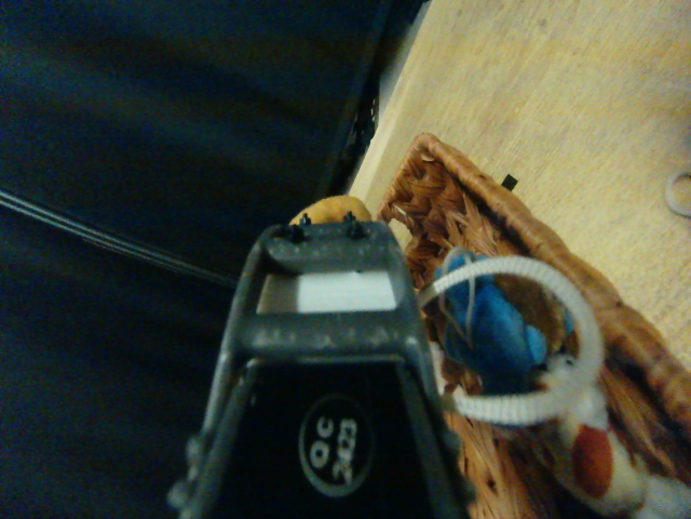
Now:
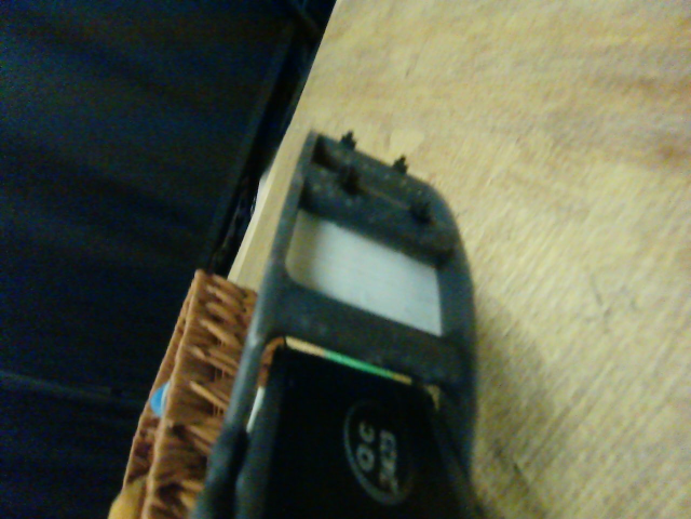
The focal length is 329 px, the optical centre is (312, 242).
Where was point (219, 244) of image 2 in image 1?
[350, 145]
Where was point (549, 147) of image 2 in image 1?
out of view
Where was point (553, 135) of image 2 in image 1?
out of view
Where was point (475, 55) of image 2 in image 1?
out of view
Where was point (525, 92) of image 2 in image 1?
out of view
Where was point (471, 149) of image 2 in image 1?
out of view
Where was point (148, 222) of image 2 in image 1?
[277, 119]
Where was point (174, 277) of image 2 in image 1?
[304, 183]
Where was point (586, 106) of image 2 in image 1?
out of view
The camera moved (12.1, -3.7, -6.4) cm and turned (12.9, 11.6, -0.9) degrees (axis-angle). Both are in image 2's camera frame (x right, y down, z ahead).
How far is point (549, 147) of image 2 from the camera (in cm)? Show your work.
In image 1: out of view, so can't triangulate
Depth ≈ 11.7 cm
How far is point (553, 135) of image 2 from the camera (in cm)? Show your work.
In image 1: out of view, so can't triangulate
Depth ≈ 11.7 cm
